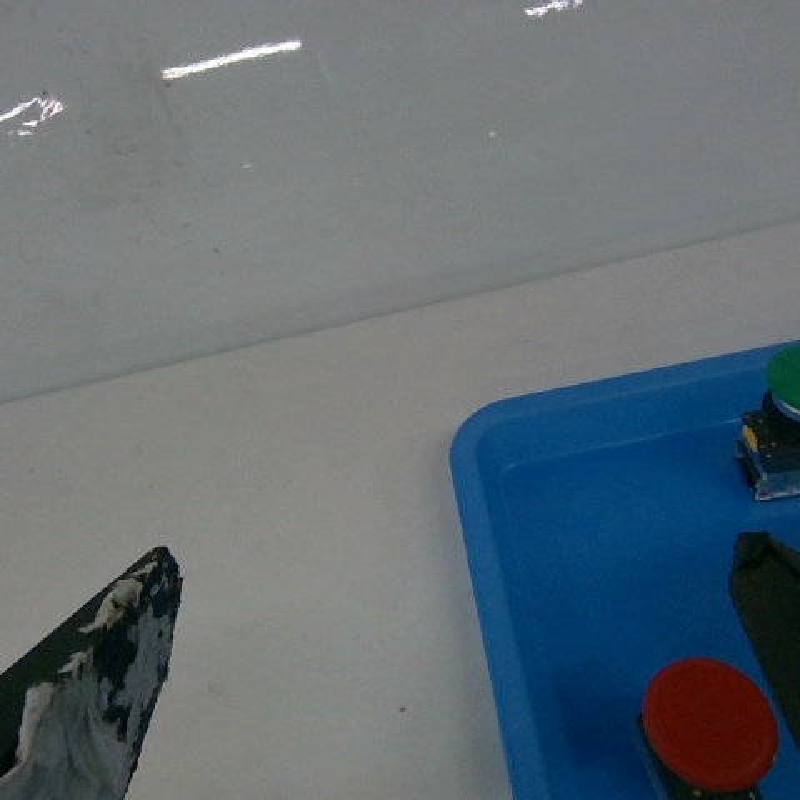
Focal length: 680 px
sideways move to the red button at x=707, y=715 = 8.4 cm to the right.
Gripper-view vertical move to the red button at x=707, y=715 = Down.
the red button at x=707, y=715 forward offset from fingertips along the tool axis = 5.3 cm.
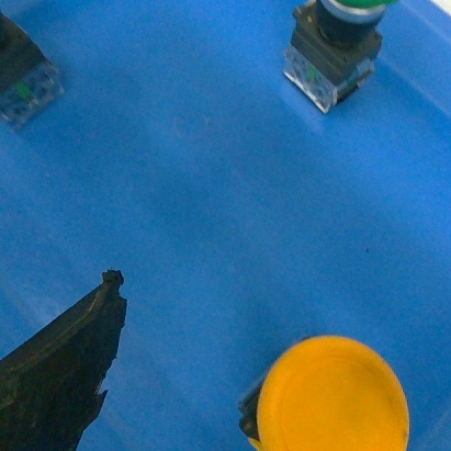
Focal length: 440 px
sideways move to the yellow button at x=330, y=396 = 0.8 cm to the right.
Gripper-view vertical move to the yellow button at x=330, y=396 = Down.
